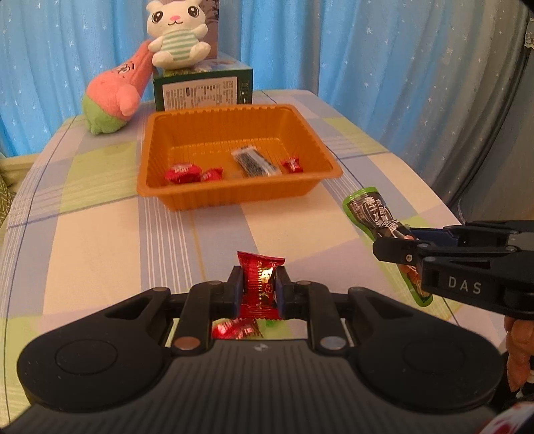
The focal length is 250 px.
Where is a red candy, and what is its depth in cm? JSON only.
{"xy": [261, 284], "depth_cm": 14.6}
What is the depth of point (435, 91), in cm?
78.2
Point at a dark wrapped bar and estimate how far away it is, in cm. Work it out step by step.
Location: (255, 162)
Edge pixels: (245, 173), (262, 155)
Size in the image = √((262 - 245)² + (173 - 155)²) = 25 px
Real size ≈ 4.1 cm
Depth = focal length × real size / size in the image = 250 × 4.1 / 25 = 41.0 cm
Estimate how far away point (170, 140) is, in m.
0.42
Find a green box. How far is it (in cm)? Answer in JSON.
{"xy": [203, 88], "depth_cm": 44.4}
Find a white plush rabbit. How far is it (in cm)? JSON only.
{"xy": [178, 36], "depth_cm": 37.7}
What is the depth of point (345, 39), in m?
0.69
